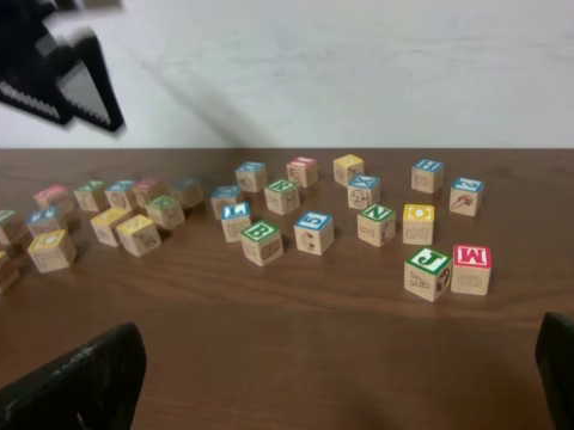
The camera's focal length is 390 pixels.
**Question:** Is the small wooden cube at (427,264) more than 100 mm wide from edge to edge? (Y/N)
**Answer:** N

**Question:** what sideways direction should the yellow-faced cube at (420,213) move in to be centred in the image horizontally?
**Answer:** left

